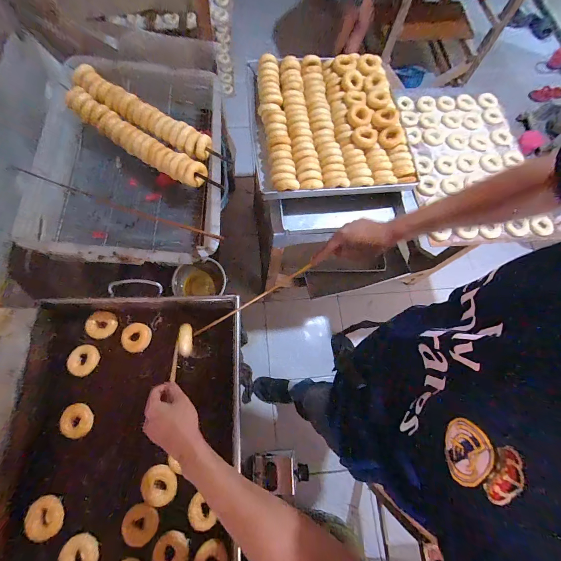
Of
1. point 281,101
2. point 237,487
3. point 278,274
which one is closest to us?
point 237,487

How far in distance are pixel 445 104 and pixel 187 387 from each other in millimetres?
1277

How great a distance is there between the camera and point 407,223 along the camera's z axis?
0.545 metres

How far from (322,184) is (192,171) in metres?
0.372

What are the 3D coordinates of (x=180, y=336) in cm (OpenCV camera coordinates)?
(-23.2, 12.6, 67.0)

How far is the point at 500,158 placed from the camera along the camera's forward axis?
1.039 metres

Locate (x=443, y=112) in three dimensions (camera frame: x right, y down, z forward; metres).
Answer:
(0.589, -0.615, 1.082)

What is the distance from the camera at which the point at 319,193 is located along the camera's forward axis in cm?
85.9

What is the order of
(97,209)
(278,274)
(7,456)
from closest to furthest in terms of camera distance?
1. (7,456)
2. (97,209)
3. (278,274)

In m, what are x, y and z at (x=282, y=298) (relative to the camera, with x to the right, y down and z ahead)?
(0.003, 0.090, 1.575)

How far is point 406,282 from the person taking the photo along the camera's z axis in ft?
5.279

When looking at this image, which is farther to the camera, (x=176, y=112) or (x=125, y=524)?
(x=176, y=112)

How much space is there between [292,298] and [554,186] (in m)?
1.227

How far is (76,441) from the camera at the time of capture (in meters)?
0.662

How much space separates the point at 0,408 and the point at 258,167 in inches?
34.28

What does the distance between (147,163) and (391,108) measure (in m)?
0.762

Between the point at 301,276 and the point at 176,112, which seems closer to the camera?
the point at 176,112

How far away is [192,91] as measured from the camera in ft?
3.016

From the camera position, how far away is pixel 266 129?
2.902 feet

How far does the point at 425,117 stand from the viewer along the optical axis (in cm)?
106.6

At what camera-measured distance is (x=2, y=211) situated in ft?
2.259

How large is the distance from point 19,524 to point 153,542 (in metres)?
0.266
